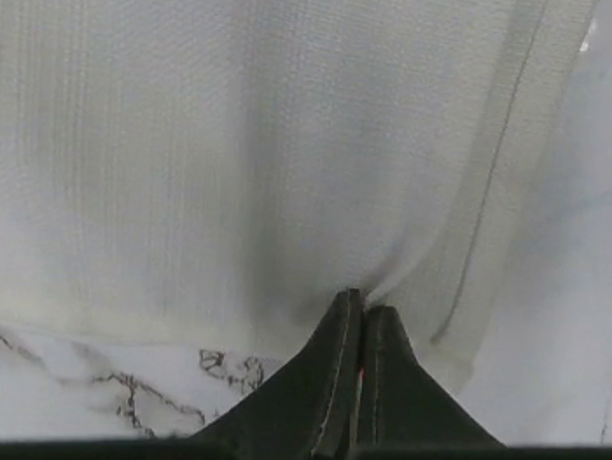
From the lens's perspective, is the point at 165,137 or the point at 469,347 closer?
the point at 165,137

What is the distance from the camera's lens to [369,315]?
0.133 m

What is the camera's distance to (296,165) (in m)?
0.136

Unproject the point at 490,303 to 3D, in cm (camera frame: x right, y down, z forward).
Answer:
(4.2, 1.7, 15.2)

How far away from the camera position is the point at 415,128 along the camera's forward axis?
0.132 meters

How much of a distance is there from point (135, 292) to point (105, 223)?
1.8cm

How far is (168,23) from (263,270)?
5.3 cm

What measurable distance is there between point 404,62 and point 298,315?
6.1 cm

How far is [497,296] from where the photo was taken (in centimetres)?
15.0

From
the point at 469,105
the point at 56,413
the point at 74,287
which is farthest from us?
the point at 56,413

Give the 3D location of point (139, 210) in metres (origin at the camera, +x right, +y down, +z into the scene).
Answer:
(-0.033, -0.004, 0.143)

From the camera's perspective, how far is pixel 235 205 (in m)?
0.142

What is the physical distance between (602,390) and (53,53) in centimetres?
14.2

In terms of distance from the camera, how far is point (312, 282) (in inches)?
5.92

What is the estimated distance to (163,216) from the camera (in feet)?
0.471

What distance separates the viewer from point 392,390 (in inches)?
3.63

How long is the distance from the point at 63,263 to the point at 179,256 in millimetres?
24

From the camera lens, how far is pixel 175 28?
4.96 inches

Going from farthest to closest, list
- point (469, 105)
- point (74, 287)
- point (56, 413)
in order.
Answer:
point (56, 413), point (74, 287), point (469, 105)

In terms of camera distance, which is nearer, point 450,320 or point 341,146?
point 341,146

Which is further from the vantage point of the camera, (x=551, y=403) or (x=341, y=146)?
(x=551, y=403)

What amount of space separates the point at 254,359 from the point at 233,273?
24 millimetres

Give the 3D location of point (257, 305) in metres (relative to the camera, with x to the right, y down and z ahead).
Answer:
(-0.010, 0.017, 0.154)
